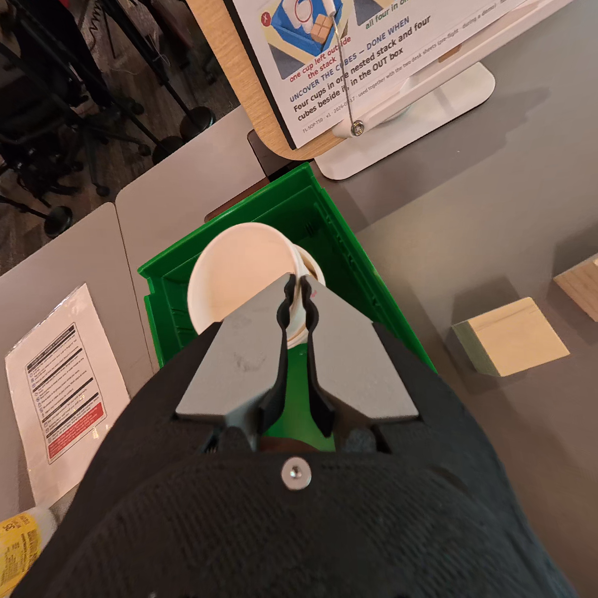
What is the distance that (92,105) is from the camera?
6.357 feet

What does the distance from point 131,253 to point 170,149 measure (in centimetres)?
147.4

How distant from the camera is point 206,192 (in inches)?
15.88

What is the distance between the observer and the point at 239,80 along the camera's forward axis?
0.187 m

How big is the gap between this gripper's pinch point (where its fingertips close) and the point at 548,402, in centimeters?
26.4

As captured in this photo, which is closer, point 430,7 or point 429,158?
point 430,7

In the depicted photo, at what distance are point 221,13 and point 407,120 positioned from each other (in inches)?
9.98

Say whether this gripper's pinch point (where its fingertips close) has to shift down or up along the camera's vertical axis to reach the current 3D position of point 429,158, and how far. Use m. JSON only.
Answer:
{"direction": "up", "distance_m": 0.158}

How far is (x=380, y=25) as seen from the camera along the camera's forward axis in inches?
7.20

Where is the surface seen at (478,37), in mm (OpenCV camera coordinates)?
(143, -209, 200)

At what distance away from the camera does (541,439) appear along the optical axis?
225 millimetres

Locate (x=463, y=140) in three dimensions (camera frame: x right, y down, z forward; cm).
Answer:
(19.7, -18.9, 30.0)

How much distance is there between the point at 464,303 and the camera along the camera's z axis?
0.265 metres

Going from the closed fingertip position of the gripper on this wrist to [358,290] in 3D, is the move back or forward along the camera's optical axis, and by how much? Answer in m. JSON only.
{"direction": "forward", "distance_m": 0.143}

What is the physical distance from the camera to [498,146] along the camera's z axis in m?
0.288

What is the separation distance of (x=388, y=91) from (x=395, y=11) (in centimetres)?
4.4

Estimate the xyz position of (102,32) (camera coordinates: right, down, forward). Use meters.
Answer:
(-1.669, -2.262, 2.132)

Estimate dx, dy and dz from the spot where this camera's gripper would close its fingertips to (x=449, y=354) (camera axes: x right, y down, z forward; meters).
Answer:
(0.156, 0.072, 0.107)

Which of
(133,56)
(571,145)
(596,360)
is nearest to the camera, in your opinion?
(596,360)

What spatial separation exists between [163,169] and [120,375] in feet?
1.154

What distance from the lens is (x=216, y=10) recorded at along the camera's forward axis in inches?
6.24

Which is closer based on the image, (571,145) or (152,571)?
(152,571)

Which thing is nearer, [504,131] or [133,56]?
[504,131]

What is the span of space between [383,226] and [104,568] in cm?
32.7

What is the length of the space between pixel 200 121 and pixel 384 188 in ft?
5.393

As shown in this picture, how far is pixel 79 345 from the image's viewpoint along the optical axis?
0.414 meters

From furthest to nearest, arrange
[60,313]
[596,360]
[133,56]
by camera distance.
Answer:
1. [133,56]
2. [60,313]
3. [596,360]
